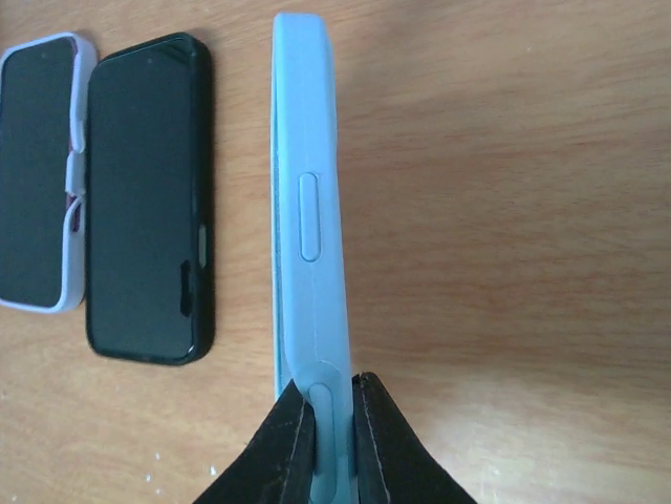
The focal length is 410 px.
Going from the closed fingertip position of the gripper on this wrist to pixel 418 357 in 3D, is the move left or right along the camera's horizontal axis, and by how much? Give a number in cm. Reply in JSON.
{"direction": "right", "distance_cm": 3.1}

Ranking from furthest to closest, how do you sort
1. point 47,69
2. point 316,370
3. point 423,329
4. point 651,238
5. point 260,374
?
point 47,69 > point 260,374 > point 423,329 > point 651,238 > point 316,370

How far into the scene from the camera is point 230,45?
0.619 ft

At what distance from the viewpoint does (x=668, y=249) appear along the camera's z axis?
0.391ft

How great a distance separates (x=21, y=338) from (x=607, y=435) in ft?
0.985

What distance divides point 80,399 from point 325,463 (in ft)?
0.694

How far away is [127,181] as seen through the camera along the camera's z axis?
0.198m

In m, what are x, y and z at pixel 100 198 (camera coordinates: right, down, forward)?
(-0.117, -0.025, 0.206)

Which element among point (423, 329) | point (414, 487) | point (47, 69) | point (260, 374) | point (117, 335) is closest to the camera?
point (414, 487)

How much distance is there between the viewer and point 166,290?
18.6 centimetres

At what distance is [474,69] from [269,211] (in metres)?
0.096

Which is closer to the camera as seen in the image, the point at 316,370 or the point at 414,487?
the point at 414,487

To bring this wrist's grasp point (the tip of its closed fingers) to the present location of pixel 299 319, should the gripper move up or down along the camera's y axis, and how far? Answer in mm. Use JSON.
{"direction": "up", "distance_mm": 21}

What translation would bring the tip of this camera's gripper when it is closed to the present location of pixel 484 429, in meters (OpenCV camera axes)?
(0.051, 0.027, 0.043)

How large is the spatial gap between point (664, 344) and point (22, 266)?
11.60 inches

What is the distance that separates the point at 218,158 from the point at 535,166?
13.2 centimetres

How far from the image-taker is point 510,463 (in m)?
0.135

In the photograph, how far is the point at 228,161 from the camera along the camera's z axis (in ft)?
0.613

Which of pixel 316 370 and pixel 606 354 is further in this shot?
pixel 606 354

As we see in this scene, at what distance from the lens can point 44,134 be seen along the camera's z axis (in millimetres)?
226

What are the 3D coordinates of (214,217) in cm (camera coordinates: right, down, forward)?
(-5.4, -1.4, 18.9)

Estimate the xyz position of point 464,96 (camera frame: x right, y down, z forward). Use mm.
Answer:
(47, -54, 145)

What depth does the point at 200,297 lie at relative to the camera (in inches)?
7.13

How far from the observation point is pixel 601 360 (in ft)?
0.411

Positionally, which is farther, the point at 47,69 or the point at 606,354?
the point at 47,69

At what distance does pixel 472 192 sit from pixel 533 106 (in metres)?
0.034

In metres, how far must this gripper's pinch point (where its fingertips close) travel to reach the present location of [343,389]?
0.026
